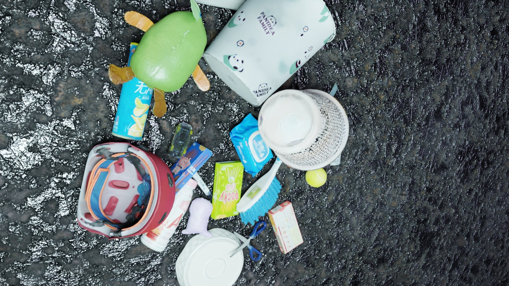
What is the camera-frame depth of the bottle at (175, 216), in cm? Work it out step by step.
Edges: (197, 182), (144, 245)
Physical span across the line of sight ≈ 20.9 cm
Apparent span = √((197 − 144)² + (245 − 182)²) = 82 px
Focal length ≈ 360 px
Distance = focal length × physical span ÷ apparent span = 360 × 20.9 ÷ 82 = 91.8 cm
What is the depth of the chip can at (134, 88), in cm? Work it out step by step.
Edges: (136, 43), (117, 137)
Physical span across the line of sight ≈ 21.8 cm
Apparent span = √((136 − 117)² + (137 − 43)²) = 96 px
Distance = focal length × physical span ÷ apparent span = 360 × 21.8 ÷ 96 = 81.8 cm
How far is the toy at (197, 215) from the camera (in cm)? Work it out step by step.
Edges: (202, 197), (203, 235)
Physical span across the line of sight ≈ 10.2 cm
Apparent span = √((203 − 202)² + (235 − 197)²) = 38 px
Distance = focal length × physical span ÷ apparent span = 360 × 10.2 ÷ 38 = 96.6 cm
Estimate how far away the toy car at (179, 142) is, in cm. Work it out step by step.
Edges: (186, 123), (175, 157)
Physical span across the line of sight ≈ 9.2 cm
Apparent span = √((186 − 175)² + (157 − 123)²) = 36 px
Distance = focal length × physical span ÷ apparent span = 360 × 9.2 ÷ 36 = 92.0 cm
